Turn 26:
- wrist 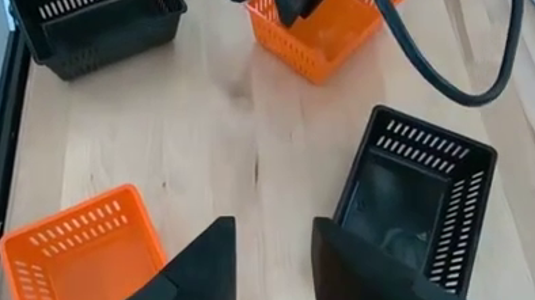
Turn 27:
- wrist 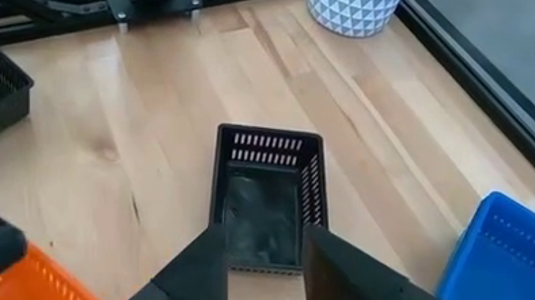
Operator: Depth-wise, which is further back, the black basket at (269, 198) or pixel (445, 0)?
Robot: pixel (445, 0)
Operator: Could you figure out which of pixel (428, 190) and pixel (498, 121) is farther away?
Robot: pixel (498, 121)
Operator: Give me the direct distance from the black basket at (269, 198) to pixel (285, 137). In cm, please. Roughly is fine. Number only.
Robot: 7
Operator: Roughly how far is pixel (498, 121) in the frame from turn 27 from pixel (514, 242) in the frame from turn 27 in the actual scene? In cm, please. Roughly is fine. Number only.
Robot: 20
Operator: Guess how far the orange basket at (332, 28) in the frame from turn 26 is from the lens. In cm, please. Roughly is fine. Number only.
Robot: 51
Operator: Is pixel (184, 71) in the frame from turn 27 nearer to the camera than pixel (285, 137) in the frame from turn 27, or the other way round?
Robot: pixel (285, 137) in the frame from turn 27
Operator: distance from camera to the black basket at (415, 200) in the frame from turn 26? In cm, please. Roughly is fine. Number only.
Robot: 43
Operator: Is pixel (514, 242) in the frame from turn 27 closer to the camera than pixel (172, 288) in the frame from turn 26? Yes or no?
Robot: no
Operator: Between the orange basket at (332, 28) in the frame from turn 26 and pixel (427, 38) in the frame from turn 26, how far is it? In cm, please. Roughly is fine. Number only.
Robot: 11
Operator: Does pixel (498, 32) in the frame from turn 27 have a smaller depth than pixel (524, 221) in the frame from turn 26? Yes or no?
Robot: no
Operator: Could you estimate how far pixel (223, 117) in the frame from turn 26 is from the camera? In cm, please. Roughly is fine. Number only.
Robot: 45
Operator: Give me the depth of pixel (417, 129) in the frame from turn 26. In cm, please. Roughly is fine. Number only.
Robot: 41
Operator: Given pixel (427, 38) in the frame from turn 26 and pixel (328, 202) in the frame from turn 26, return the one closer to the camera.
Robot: pixel (328, 202) in the frame from turn 26
